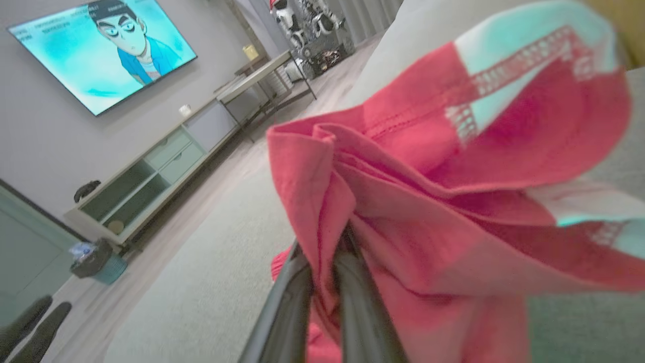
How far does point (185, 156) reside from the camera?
2.14 m

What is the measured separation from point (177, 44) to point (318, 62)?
155.1 centimetres

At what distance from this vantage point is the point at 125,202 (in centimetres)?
179.9

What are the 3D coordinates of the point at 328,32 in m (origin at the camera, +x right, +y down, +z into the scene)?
(0.064, -2.047, 2.971)

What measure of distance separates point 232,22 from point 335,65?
141.1 centimetres

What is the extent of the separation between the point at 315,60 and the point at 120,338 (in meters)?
3.36

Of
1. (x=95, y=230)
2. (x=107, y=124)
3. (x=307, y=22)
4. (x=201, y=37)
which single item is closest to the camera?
(x=95, y=230)

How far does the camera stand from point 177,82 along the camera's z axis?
8.011 ft

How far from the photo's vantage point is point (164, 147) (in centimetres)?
200.7

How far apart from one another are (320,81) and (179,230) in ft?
7.06

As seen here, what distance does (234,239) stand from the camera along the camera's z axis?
38.8 centimetres

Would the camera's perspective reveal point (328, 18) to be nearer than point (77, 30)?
No

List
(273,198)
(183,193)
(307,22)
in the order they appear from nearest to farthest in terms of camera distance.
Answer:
(273,198), (183,193), (307,22)

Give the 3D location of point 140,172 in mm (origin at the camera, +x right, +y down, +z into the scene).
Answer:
(-1425, -229, 1907)

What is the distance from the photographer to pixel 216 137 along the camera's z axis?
239.7 centimetres

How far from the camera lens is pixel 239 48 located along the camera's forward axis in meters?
3.10

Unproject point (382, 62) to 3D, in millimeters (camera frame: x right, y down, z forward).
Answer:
(177, -417, 739)

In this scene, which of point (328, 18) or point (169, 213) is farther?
point (328, 18)

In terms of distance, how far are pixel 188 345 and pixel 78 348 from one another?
170.8cm

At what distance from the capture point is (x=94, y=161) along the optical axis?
186.6 cm

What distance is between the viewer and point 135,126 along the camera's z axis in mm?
2111

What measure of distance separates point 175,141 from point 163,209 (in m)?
0.64

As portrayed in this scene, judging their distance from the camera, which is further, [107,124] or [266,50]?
[266,50]
